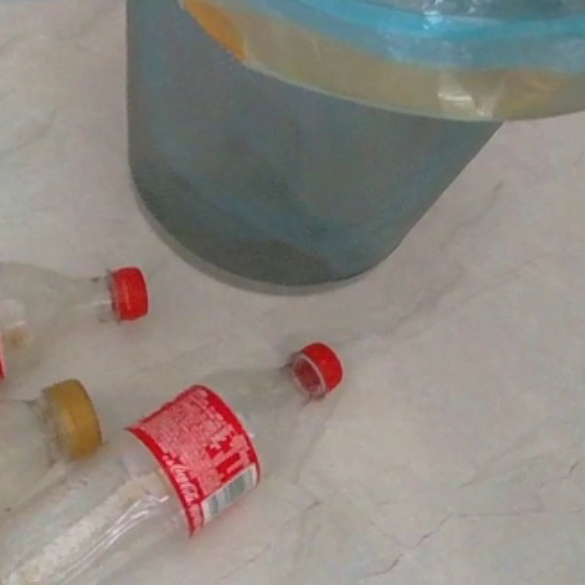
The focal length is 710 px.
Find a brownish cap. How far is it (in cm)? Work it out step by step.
Location: (65, 398)
Edges: (61, 381), (87, 454)
Size in pixels = sqrt((87 - 61)**2 + (454 - 381)**2) = 77 px
Physical size ~ 3.9 cm
Depth = focal length * physical size / size in pixels = 710 * 3.9 / 77 = 36.0 cm
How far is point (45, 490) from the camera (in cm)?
33.8
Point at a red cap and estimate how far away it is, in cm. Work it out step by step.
Location: (317, 368)
Edges: (303, 347), (331, 389)
Size in pixels = sqrt((331 - 303)**2 + (389 - 347)**2) = 50 px
Physical size ~ 2.9 cm
Depth = focal length * physical size / size in pixels = 710 * 2.9 / 50 = 41.2 cm
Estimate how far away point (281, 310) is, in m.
0.46
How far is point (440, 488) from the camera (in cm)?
42.4
